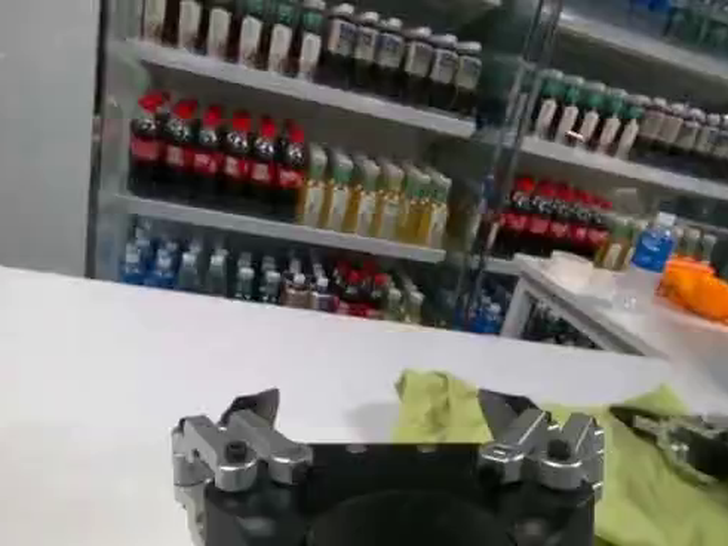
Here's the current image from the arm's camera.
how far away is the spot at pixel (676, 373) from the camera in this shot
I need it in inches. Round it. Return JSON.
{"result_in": 29}
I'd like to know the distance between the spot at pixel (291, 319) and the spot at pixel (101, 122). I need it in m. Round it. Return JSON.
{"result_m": 0.78}
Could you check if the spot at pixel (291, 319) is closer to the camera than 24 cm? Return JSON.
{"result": false}
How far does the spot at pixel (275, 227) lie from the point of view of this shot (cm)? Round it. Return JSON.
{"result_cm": 128}
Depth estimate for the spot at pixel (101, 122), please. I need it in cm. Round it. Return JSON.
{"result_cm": 106}
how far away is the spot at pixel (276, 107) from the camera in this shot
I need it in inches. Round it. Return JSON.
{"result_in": 59}
